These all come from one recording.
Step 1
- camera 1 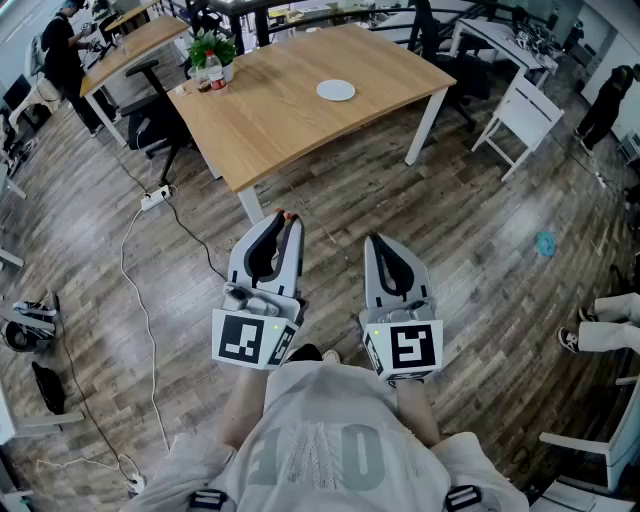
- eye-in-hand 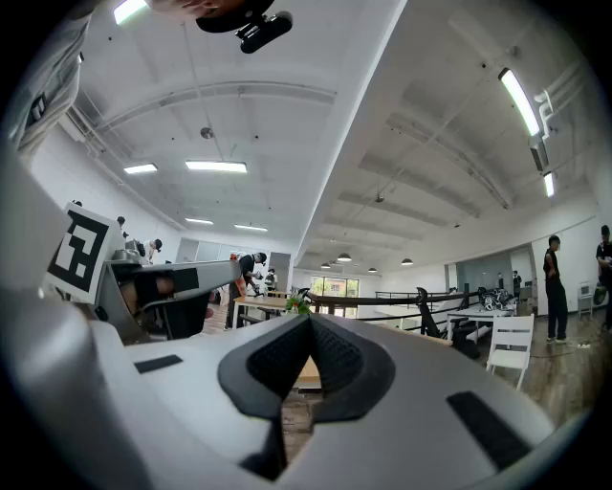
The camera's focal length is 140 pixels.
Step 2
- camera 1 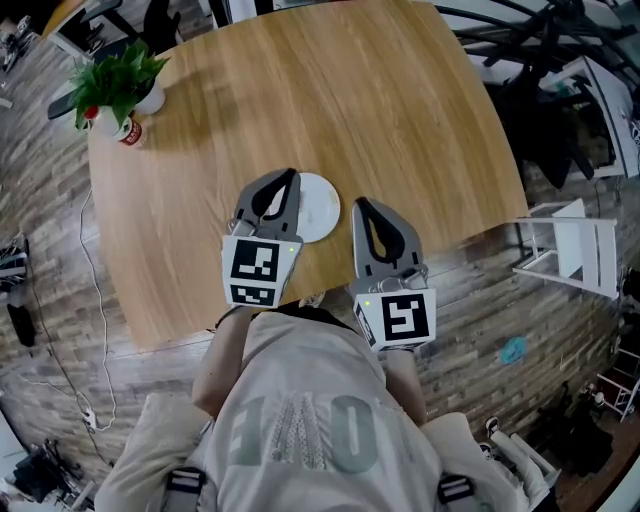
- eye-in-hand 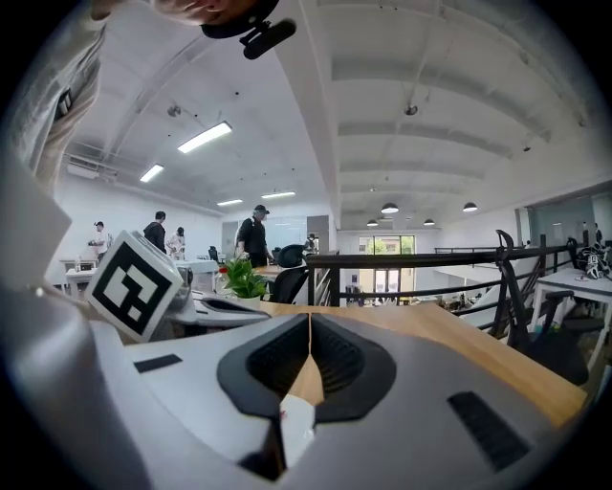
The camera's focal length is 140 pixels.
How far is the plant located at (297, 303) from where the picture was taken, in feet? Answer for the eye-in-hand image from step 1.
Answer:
3.4
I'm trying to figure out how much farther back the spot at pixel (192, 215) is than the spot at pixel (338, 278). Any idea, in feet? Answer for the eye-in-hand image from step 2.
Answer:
15.1
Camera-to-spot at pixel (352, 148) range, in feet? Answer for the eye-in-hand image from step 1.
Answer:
3.4
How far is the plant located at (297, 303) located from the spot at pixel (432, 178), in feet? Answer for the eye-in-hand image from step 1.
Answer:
13.6
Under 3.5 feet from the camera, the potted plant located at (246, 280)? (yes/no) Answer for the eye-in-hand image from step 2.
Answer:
yes
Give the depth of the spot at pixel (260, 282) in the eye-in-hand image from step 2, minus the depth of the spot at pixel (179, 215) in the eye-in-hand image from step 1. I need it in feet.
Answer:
-15.0
